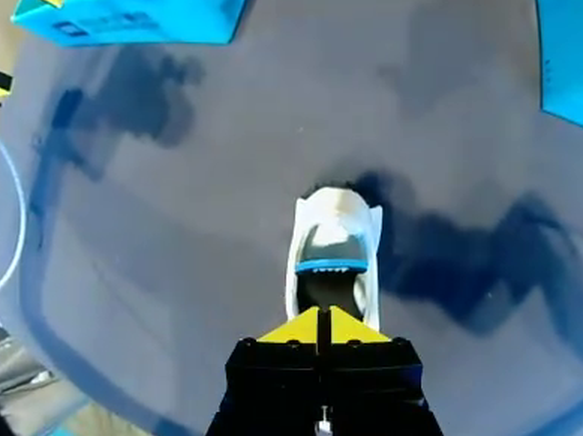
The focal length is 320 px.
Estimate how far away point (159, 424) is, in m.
0.37
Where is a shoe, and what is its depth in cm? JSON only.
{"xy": [336, 237], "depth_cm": 24.9}
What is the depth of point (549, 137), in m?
0.33
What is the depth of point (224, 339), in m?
0.36
